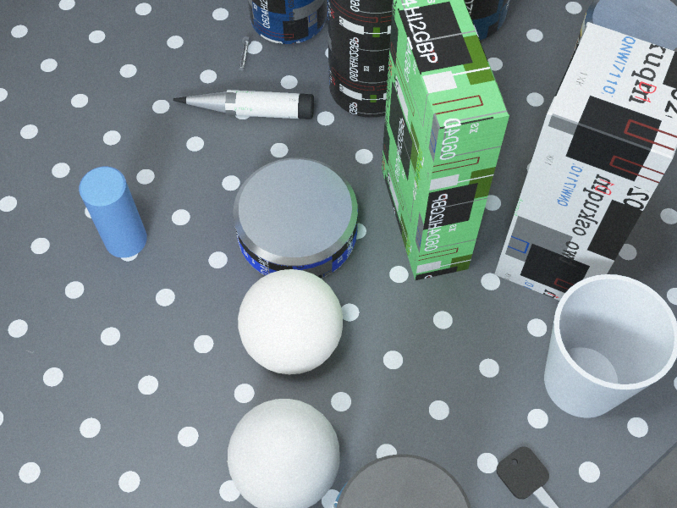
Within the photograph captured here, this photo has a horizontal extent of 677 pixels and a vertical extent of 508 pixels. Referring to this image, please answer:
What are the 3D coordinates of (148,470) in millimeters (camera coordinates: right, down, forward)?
(-119, 135, 580)

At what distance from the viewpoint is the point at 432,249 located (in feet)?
1.98

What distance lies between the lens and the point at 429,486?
442mm

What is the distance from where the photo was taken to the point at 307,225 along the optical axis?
2.036 feet

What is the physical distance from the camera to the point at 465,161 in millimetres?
514

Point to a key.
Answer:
[525, 476]

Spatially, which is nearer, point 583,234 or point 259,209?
point 583,234

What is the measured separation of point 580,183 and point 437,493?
18.9 centimetres

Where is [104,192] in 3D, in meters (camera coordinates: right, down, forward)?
(-0.148, -0.039, 0.588)

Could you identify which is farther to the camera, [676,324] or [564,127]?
[676,324]

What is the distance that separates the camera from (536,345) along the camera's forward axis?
61.8 cm

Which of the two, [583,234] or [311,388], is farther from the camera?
[311,388]

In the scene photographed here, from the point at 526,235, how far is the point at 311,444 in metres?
0.19

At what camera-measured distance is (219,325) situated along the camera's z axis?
62.5 centimetres

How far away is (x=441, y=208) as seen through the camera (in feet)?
1.82

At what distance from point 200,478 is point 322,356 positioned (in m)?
0.11

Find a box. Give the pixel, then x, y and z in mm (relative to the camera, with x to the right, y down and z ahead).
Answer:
(593, 162), at (135, -49, 492)

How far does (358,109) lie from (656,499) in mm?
1074

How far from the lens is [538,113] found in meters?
0.70
